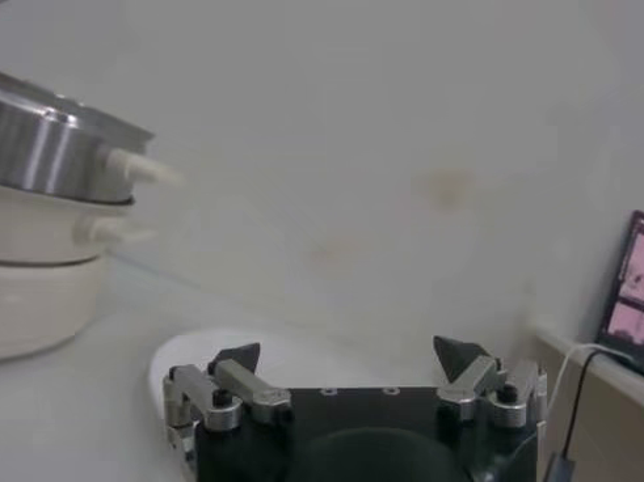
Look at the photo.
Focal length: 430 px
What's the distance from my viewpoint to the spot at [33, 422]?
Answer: 30.9 cm.
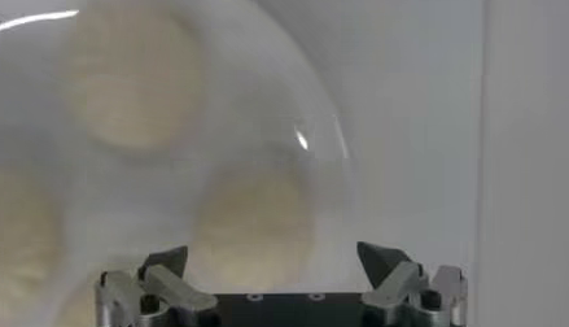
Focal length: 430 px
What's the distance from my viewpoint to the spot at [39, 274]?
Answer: 22.0 cm.
